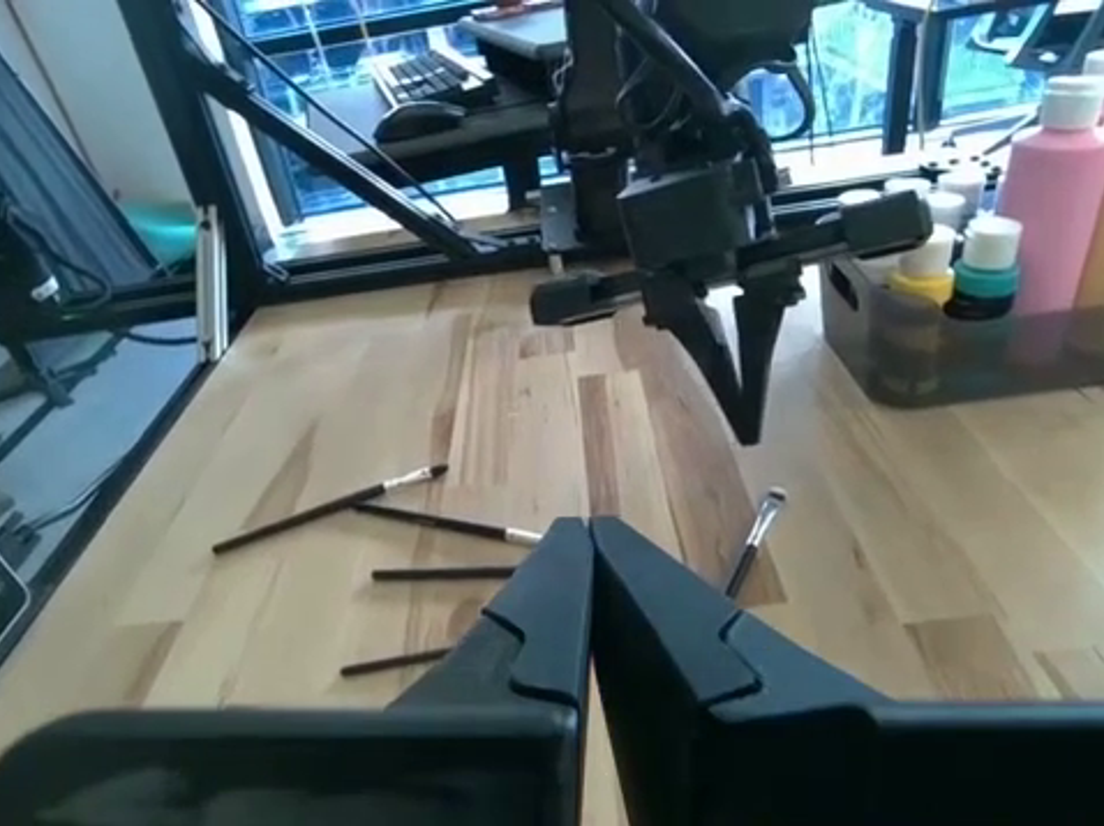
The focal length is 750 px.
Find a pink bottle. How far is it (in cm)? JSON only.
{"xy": [1058, 164], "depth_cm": 40.2}
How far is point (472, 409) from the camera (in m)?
0.533
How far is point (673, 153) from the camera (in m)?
0.341
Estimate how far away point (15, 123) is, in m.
2.629
